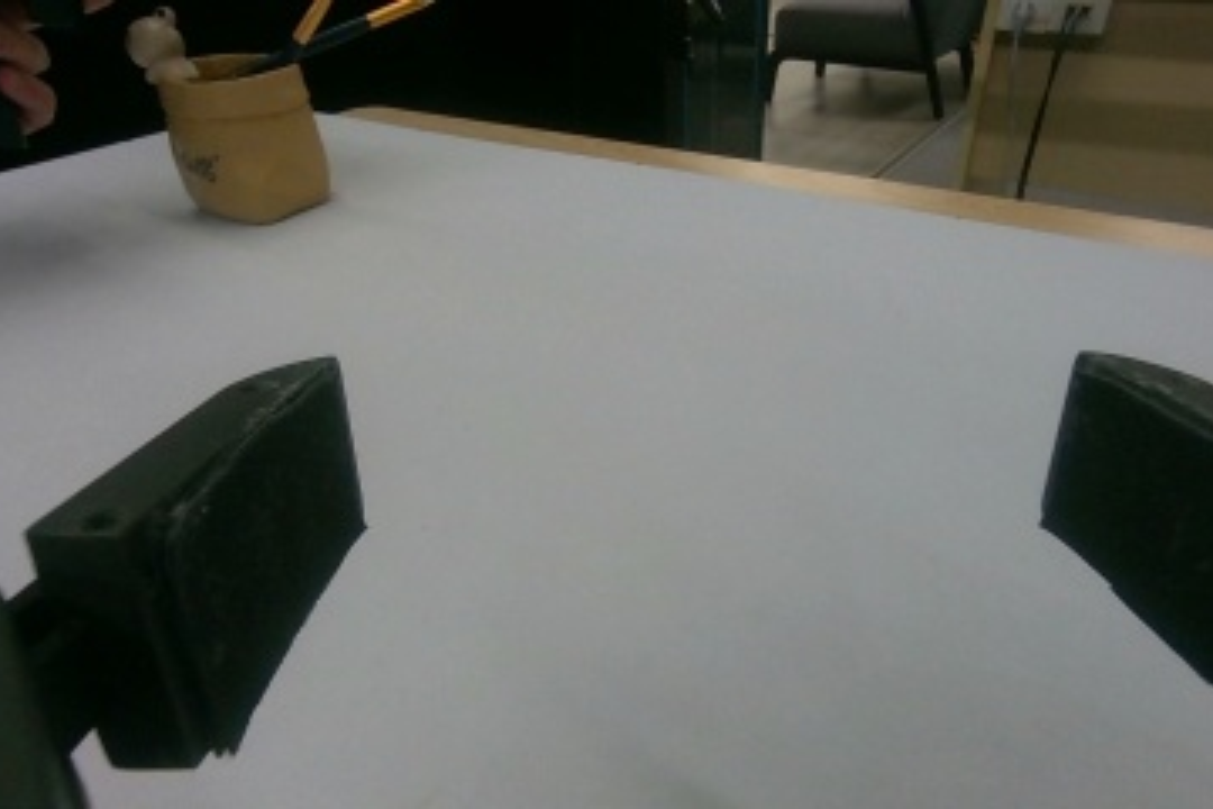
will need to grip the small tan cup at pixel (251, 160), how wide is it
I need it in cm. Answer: 7.9 cm.
